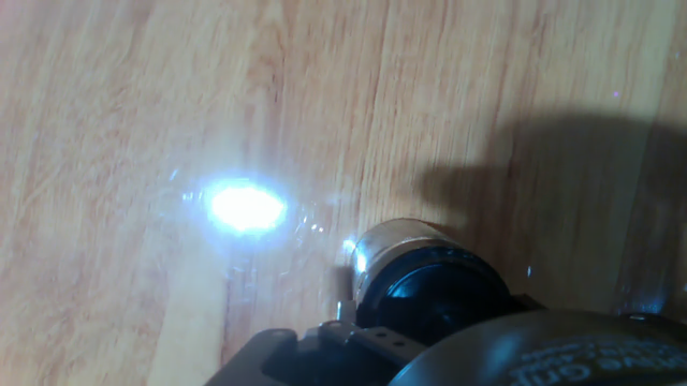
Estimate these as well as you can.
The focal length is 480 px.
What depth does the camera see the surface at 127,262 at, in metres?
Around 0.299 metres.

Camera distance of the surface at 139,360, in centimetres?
Estimated at 29.9 centimetres.

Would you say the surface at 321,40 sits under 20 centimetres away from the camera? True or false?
False.

